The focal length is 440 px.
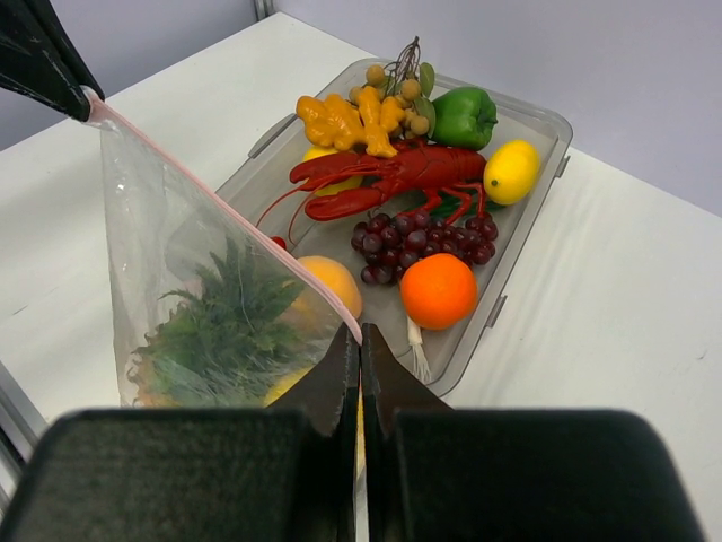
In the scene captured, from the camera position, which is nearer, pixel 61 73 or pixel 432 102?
pixel 61 73

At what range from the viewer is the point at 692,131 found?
0.525 metres

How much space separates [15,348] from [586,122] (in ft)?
2.440

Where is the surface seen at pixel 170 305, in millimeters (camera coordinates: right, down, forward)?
(-97, 15, 220)

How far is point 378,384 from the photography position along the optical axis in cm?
9.2

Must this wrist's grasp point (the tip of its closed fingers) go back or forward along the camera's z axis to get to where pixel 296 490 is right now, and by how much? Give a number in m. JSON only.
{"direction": "back", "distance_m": 0.112}

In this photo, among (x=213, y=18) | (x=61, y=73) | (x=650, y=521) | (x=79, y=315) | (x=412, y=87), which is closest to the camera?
(x=650, y=521)

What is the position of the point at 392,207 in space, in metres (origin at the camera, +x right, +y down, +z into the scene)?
(0.031, -0.080, 0.519)

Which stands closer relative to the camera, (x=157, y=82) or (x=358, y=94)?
(x=358, y=94)

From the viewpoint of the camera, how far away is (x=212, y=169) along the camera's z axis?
0.613 meters

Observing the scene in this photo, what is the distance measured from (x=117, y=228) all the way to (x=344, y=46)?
68.9 centimetres

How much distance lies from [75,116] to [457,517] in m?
0.305

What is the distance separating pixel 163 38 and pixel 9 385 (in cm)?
62.3

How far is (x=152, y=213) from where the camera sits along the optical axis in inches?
8.62

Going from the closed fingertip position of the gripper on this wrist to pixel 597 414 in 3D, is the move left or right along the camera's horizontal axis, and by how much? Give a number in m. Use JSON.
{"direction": "right", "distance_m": 0.020}

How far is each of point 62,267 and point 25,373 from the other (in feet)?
0.435

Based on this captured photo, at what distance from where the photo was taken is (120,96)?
0.710m

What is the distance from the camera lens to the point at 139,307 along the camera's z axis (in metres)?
0.233

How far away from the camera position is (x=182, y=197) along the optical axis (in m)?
0.205

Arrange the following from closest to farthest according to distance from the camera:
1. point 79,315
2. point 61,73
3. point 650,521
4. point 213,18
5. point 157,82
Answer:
1. point 650,521
2. point 61,73
3. point 79,315
4. point 157,82
5. point 213,18

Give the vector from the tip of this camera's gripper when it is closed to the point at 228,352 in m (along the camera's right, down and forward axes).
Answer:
(-0.061, 0.016, 0.054)

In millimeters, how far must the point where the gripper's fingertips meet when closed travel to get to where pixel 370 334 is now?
17

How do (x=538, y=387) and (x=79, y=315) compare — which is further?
(x=79, y=315)

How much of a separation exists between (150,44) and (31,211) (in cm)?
37.8

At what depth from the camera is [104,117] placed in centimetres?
25.3

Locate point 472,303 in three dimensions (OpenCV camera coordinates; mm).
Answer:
(101, 26, 422)

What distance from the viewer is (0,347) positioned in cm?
46.1
